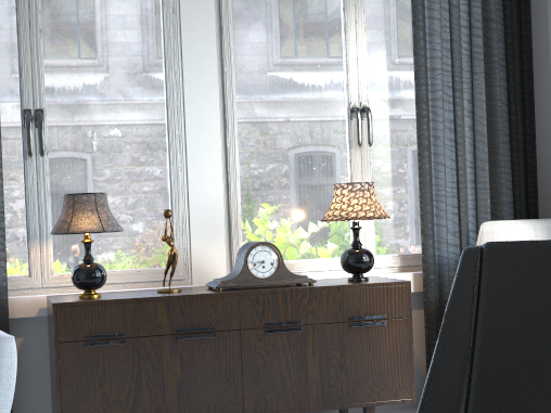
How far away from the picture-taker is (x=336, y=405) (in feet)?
12.2

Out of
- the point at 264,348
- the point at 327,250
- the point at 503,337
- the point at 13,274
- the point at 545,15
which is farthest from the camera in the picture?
the point at 545,15

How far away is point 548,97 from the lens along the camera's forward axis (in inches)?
180

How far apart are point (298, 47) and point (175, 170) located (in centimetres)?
78

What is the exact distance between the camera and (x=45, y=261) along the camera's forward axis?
153 inches

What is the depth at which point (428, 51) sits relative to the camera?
168 inches

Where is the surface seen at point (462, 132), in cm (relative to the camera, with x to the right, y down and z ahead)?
(81, -32, 428)

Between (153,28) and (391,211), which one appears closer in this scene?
(153,28)

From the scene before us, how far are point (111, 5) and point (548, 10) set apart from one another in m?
2.02

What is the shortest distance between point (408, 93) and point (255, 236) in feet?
3.14

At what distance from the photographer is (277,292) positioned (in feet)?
12.0

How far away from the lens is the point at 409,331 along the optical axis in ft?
12.5

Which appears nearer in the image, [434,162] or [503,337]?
[503,337]

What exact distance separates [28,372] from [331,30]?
6.47 ft

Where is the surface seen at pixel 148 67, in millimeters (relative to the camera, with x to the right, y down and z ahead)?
(-541, -588, 4059)

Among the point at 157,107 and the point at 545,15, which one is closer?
the point at 157,107

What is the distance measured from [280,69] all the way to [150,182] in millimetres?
760

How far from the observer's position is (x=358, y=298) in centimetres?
376

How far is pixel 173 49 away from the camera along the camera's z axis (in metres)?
4.06

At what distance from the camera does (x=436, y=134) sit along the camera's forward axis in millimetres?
4264

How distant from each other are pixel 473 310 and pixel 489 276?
0.27 ft

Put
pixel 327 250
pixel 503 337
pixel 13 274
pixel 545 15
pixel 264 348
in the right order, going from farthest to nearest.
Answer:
pixel 545 15, pixel 327 250, pixel 13 274, pixel 264 348, pixel 503 337

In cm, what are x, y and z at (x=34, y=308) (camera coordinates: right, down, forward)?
(-97, 41, 381)
